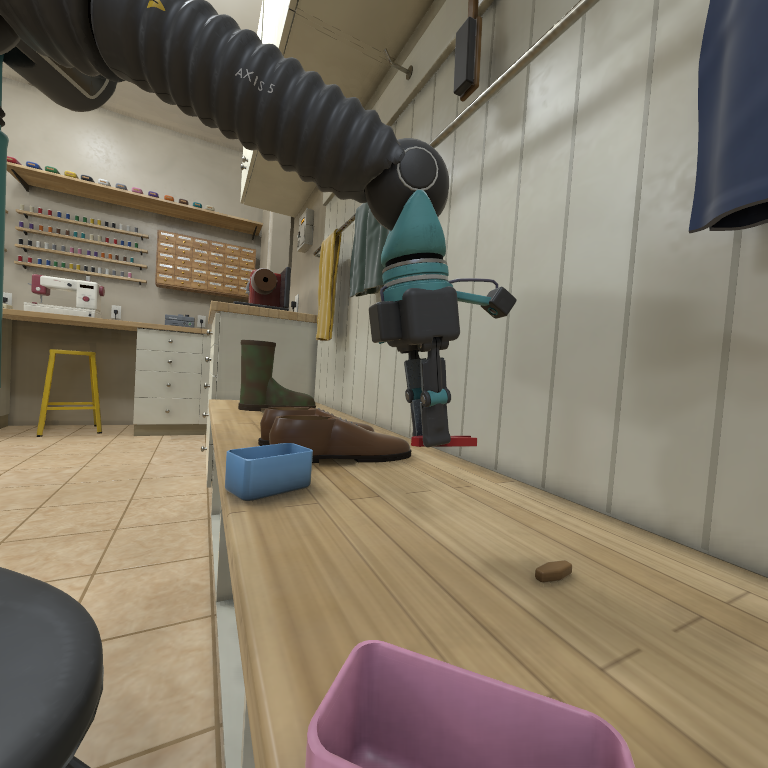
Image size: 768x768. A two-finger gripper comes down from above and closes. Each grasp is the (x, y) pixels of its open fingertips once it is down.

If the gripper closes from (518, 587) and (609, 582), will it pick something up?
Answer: No

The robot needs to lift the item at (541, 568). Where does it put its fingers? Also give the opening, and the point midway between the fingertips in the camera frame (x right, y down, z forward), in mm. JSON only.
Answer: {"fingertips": [[537, 561], [569, 591]], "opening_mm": 44, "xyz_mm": [146, 166, 309]}

